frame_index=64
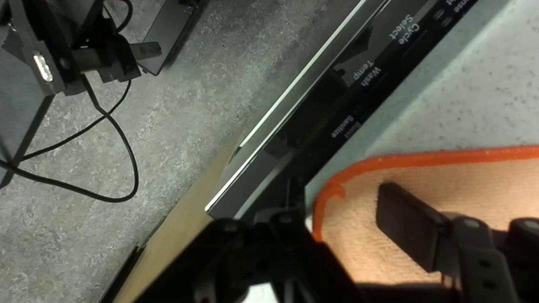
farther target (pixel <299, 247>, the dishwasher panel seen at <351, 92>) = The dishwasher panel seen at <351, 92>.
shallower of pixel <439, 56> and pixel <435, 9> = Pixel <439, 56>.
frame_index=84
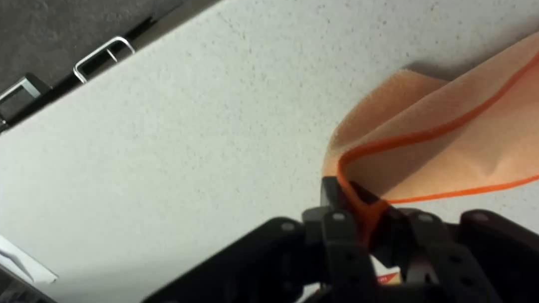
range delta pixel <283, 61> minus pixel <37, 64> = -133 cm.
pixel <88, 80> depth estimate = 37 cm.
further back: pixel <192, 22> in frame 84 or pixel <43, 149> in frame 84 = Pixel <43, 149> in frame 84.
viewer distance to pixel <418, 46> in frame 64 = 21 cm.
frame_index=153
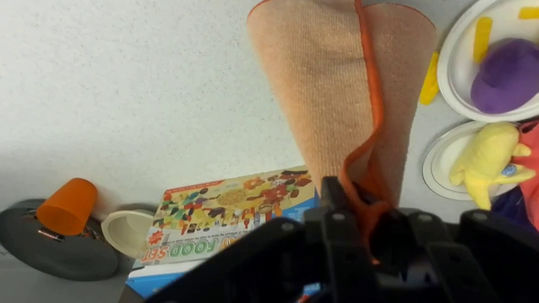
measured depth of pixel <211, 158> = 60 cm.
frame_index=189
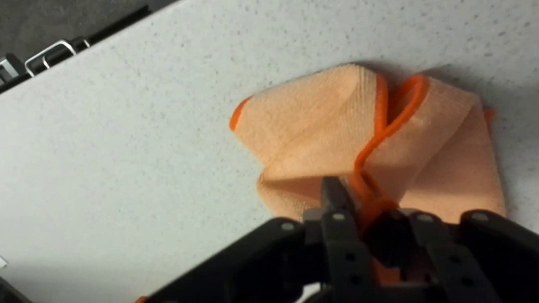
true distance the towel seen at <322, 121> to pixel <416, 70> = 6 cm.
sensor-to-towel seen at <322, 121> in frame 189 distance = 23 cm.
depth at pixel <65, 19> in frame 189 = 154 cm.
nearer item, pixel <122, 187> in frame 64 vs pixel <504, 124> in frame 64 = Pixel <504, 124> in frame 64.
